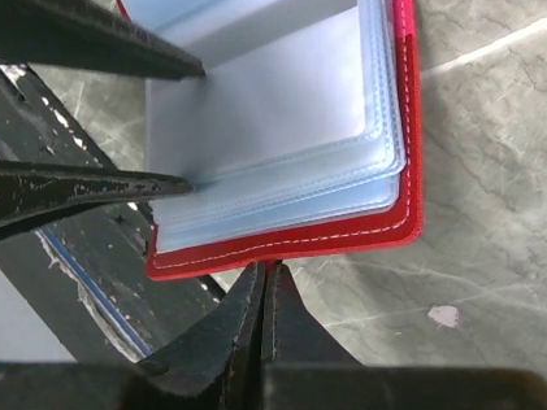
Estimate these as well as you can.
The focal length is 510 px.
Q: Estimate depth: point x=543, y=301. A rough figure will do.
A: 6in
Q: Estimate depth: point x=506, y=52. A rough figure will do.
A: 5in
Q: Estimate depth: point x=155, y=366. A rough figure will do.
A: 3in
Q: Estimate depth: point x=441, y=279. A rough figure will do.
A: 7in
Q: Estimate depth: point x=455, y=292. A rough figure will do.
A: 7in
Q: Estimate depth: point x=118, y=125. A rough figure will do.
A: 9in
